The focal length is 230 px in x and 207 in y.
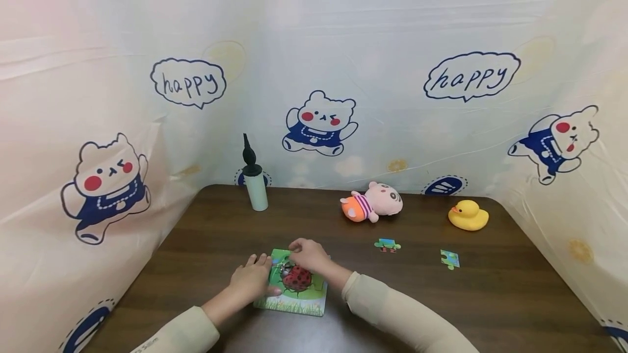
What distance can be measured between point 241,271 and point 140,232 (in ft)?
0.912

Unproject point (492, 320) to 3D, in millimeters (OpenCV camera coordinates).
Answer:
(345, 328, 470)

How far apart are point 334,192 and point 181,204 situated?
1.582ft

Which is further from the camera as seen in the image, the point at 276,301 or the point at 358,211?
the point at 358,211

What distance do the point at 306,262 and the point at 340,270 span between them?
0.067m

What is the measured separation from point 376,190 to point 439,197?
28.7 cm

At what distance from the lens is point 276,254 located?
1.901 feet

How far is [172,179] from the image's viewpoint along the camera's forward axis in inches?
26.62

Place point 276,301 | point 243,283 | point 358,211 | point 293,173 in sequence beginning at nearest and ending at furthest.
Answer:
point 243,283, point 276,301, point 358,211, point 293,173

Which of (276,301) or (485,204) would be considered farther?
(485,204)

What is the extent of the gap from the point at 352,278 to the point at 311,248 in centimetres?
11.0

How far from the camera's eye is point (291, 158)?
0.709 m

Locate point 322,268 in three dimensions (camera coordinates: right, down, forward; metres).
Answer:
(0.000, 0.190, 0.429)

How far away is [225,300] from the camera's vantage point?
390 mm

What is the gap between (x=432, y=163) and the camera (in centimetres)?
68.9

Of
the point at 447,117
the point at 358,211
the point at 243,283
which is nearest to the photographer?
the point at 243,283

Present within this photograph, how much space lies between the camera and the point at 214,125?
24.14 inches

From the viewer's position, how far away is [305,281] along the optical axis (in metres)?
0.530

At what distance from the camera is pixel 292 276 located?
0.535 metres

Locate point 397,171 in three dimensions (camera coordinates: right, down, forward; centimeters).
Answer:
(23.1, -1.7, 71.1)

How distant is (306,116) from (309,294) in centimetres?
46.3

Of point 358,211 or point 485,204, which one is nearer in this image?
point 358,211

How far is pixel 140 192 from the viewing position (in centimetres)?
51.0
